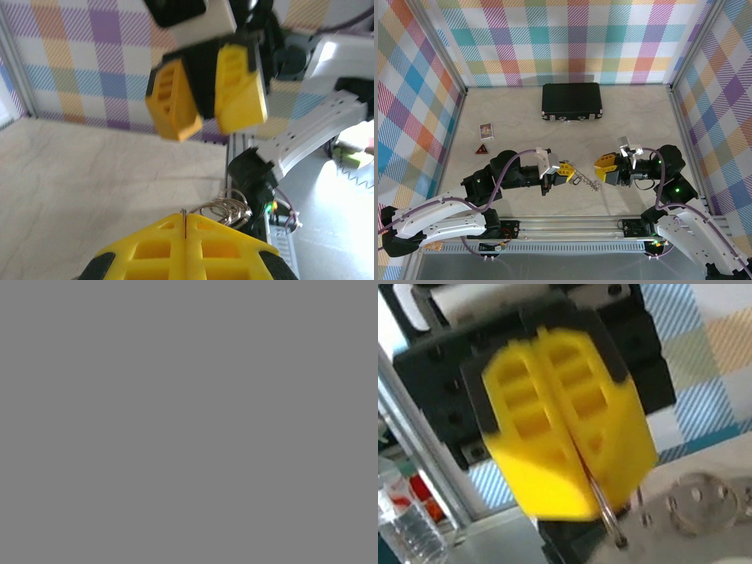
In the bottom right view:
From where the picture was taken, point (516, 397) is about 17 centimetres away.
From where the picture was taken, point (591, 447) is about 15 centimetres away.
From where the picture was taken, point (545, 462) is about 15 centimetres away.
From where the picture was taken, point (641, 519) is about 15 centimetres away.
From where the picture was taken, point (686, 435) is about 84 centimetres away.
